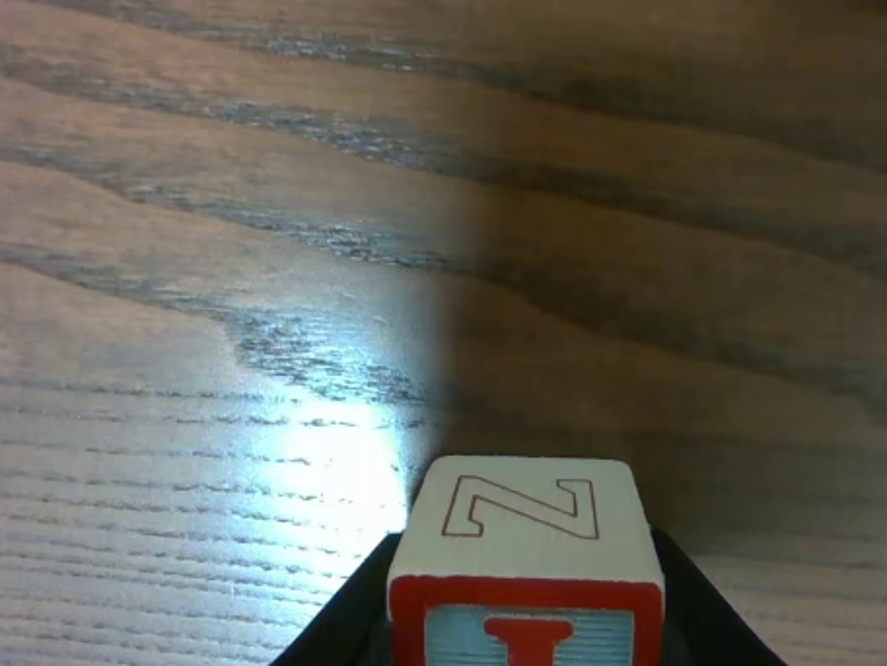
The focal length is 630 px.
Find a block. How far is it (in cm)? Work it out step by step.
Position in the image: (526, 594)
Opposite edges: (390, 578), (662, 578)
Apparent span = 662 - 390 = 272 px
Actual span ≈ 3.0 cm
Depth = focal length * actual span / apparent span = 630 * 3.0 / 272 = 6.9 cm
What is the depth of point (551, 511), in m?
0.08
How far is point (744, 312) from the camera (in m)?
0.09
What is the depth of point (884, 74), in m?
0.08
